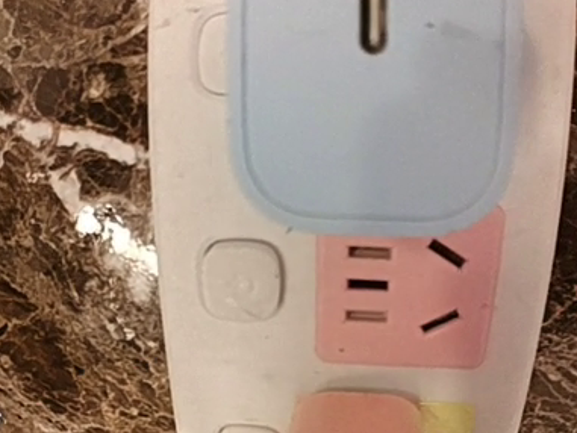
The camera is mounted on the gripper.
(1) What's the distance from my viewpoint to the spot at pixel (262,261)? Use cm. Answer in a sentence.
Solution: The distance from the camera to the spot at pixel (262,261) is 9.6 centimeters.
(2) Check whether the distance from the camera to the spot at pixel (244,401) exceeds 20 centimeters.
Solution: No
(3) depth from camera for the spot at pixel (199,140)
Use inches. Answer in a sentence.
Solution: The spot at pixel (199,140) lies at roughly 3.7 inches from the camera.
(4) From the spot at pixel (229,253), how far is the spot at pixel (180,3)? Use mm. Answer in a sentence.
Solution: The 3D distance between the spot at pixel (229,253) and the spot at pixel (180,3) comes to 47 millimeters.
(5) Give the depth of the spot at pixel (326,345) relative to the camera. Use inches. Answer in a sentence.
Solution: The estimated depth of the spot at pixel (326,345) from the camera is 3.9 inches.
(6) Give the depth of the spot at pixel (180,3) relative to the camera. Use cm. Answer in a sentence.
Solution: The spot at pixel (180,3) lies at roughly 8.8 centimeters from the camera.
